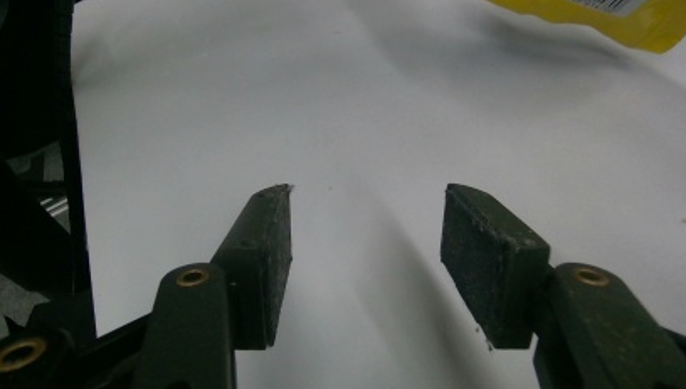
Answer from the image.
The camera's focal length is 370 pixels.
Roughly how far is pixel (130, 21) from pixel (626, 351) in the actual scene? Use a full sentence.
As the crow flies, pixel (130, 21) to pixel (626, 351) is 0.325 metres.
Find the depth of pixel (130, 21). Use a full sentence.
The image puts pixel (130, 21) at a depth of 0.264 metres.
What's the range from the camera to pixel (664, 282)? Use a full sentence.
The camera sees pixel (664, 282) at a depth of 0.114 metres.
What distance is pixel (44, 223) from the camera at? Use a full sentence.
The distance between the lens and pixel (44, 223) is 0.280 metres.
Nearer to camera: pixel (622, 69), or pixel (626, 351)? Use a full sentence.
Between pixel (622, 69) and pixel (626, 351), the one that comes first in depth is pixel (626, 351).
Estimate the camera's range to pixel (273, 251). Use a full sentence.
Pixel (273, 251) is at a depth of 0.080 metres.
Looking at this photo, what's the depth of pixel (538, 319)? Use a full sentence.
The distance from the camera to pixel (538, 319) is 0.068 metres.
